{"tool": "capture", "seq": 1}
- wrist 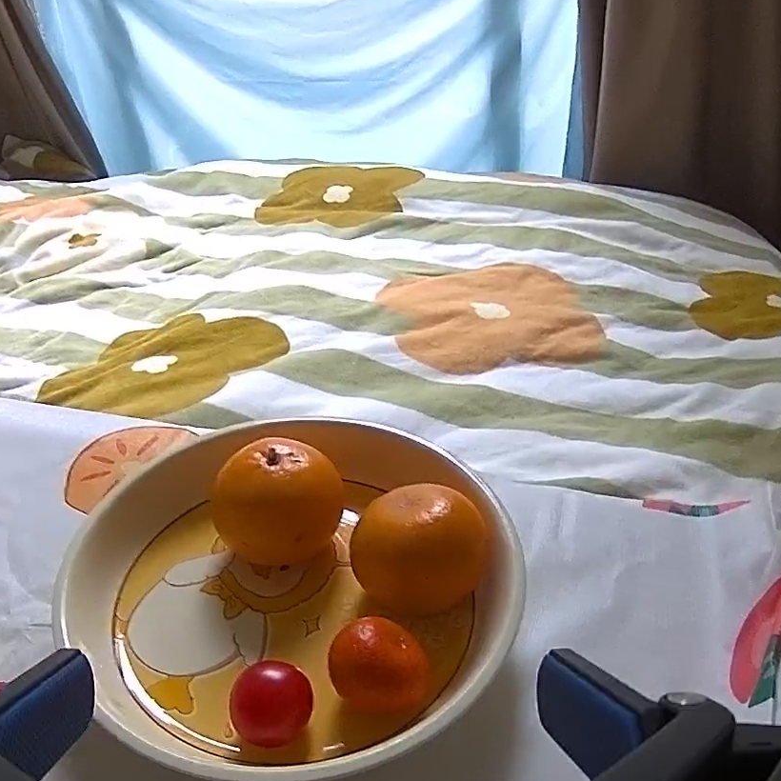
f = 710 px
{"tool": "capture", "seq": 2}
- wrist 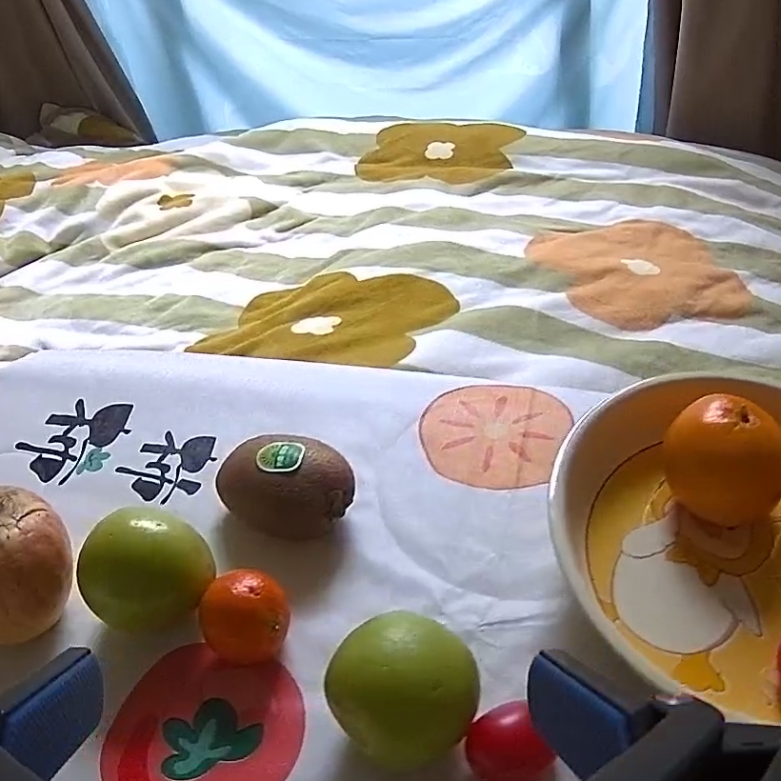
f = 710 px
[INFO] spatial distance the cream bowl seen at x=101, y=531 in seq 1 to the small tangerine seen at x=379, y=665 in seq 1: 5.9 inches.
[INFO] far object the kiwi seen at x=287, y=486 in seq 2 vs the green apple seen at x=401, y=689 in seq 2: The kiwi.
